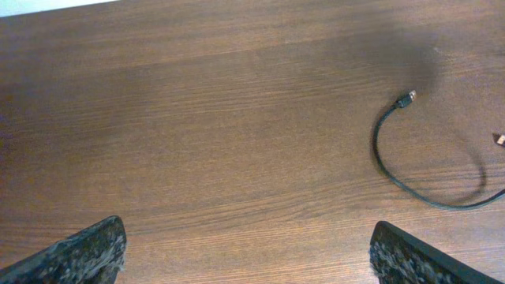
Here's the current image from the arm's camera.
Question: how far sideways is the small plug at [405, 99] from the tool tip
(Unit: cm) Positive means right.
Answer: +22.6

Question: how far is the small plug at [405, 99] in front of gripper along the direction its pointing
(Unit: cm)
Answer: 29.5

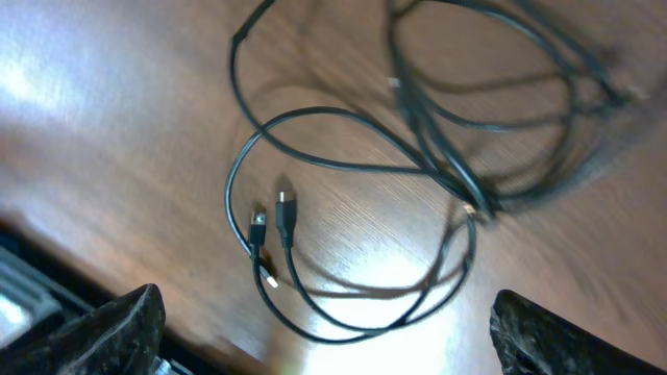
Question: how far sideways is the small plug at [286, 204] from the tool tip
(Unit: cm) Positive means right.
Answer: -4.2

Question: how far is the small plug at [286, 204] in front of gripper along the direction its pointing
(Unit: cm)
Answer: 20.1

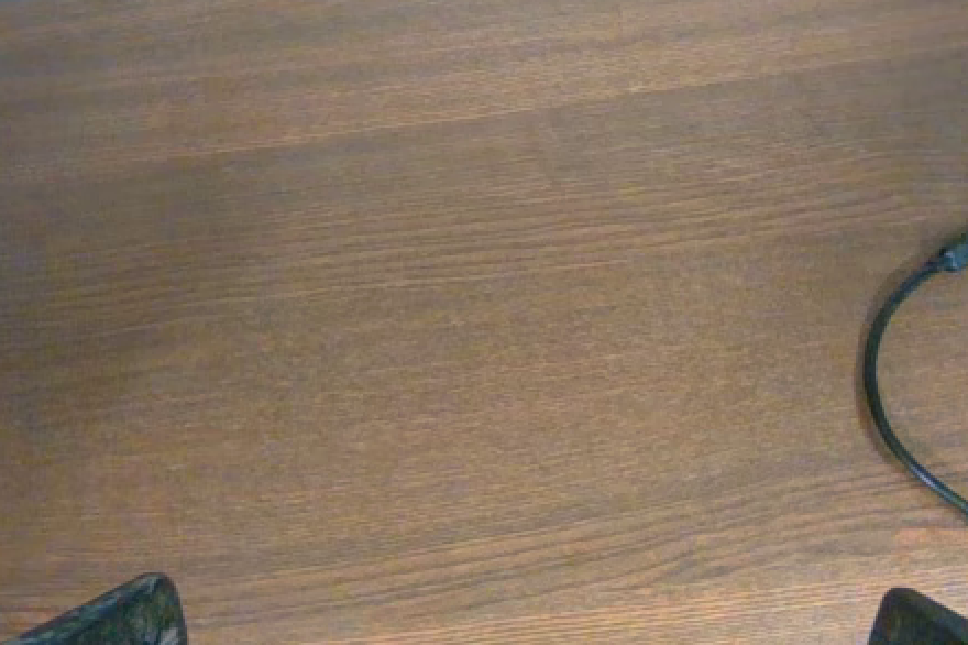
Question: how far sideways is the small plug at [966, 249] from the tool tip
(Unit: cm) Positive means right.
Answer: +22.4

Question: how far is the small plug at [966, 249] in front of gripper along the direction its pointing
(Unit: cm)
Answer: 29.3

